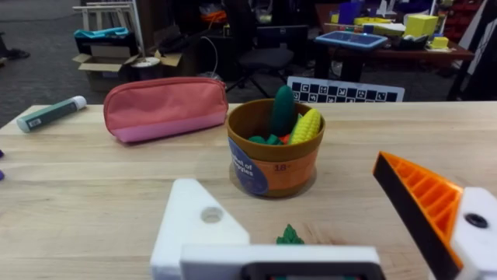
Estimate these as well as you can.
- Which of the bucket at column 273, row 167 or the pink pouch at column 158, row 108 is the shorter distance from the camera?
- It's the bucket.
